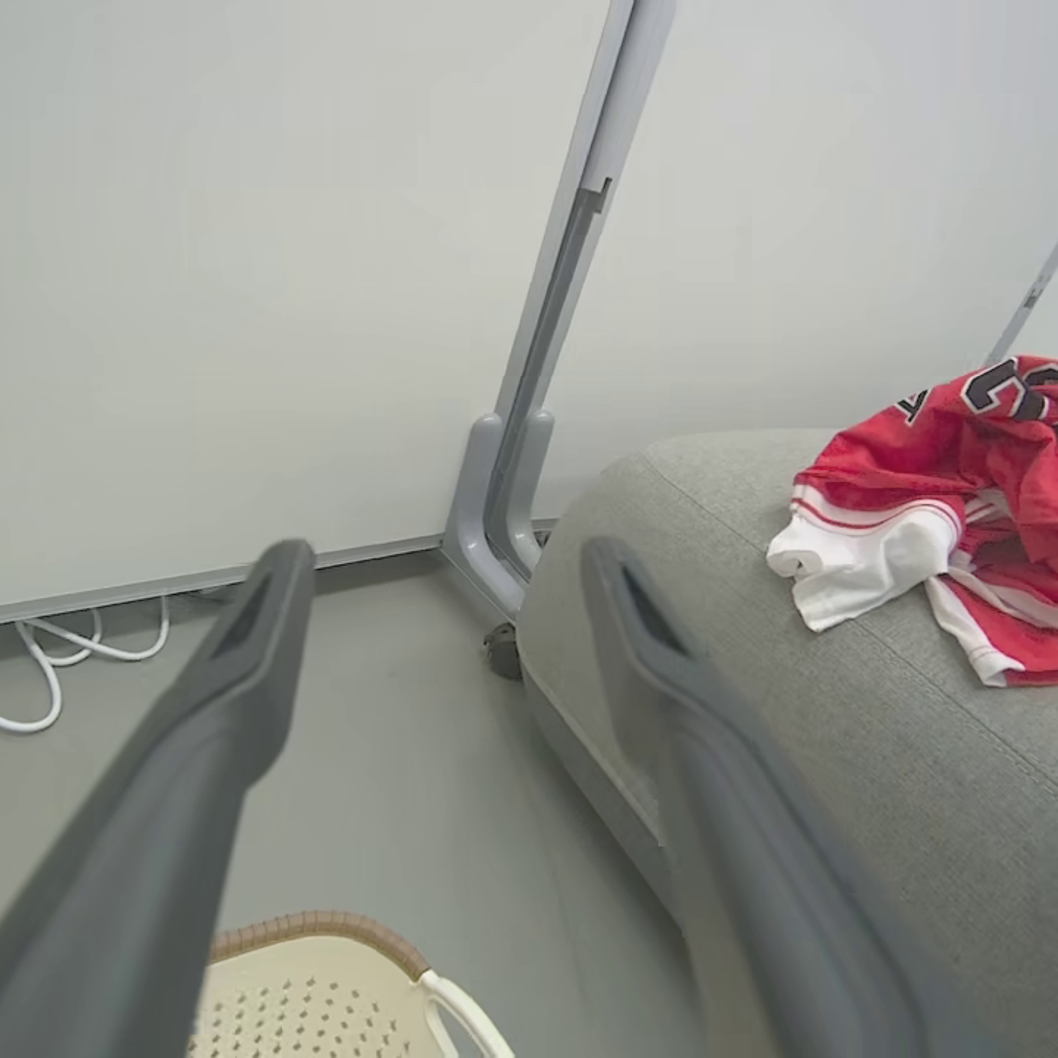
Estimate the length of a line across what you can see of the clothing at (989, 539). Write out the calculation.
True size ≈ 17.4 cm
Opposite edges: (961, 379), (1015, 684)
Size in the image = √((1015 − 961)² + (684 − 379)²) = 310 px
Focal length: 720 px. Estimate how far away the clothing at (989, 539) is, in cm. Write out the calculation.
Distance = focal length × true size ÷ size in the image = 720 × 17.4 ÷ 310 = 40.4 cm
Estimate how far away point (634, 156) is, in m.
0.724
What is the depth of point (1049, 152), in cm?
108.3
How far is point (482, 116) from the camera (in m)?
0.616
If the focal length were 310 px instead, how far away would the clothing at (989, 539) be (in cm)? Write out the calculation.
Distance = focal length × true size ÷ size in the image = 310 × 17.4 ÷ 310 = 17.4 cm
